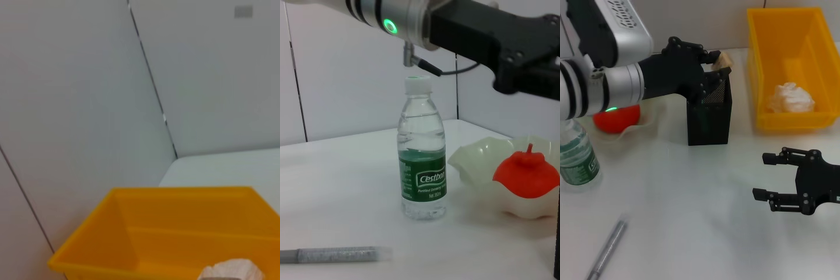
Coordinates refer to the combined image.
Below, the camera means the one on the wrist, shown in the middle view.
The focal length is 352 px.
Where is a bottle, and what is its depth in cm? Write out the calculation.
Location: (422, 155)
Edge pixels: (419, 76), (423, 220)
Apparent span = √((423 - 419)² + (220 - 76)²) = 144 px
Actual span ≈ 17.6 cm
Depth = focal length × actual span / apparent span = 352 × 17.6 / 144 = 43.0 cm
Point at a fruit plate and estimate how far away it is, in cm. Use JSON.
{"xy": [482, 165], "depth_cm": 55.0}
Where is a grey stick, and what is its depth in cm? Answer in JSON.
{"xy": [325, 255], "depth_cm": 36.9}
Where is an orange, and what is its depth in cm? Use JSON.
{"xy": [527, 174], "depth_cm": 44.0}
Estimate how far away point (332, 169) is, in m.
0.635
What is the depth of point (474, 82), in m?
0.865
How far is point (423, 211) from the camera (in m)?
0.438
